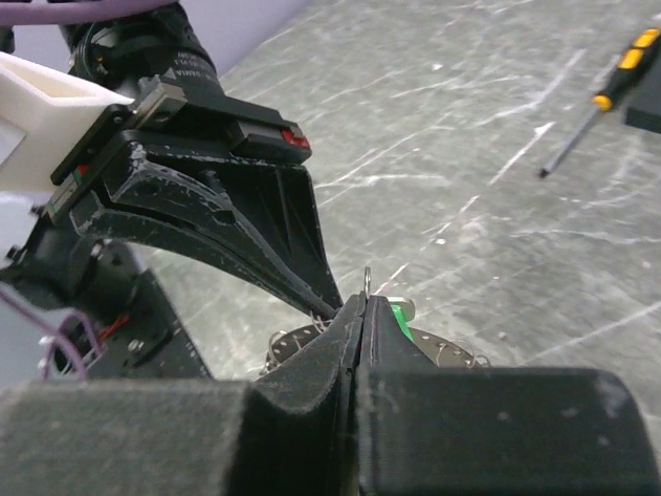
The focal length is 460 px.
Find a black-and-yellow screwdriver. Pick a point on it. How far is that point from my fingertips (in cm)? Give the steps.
Where the fingertips would meet: at (369, 306), depth ~ 14.9 cm
Black-and-yellow screwdriver: at (639, 57), depth ~ 44.8 cm
Ahead = object depth - fingertip depth = 44.8 - 14.9 = 29.9 cm
Right of the fingertips ~ 25.7 cm
Down from the fingertips ~ -21.0 cm
Distance = sqrt(ahead**2 + right**2 + down**2) = sqrt(29.9**2 + 25.7**2 + (-21.0)**2) = 44.7 cm
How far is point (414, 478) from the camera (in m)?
0.029
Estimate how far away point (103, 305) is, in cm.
50.3
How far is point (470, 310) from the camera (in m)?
0.401
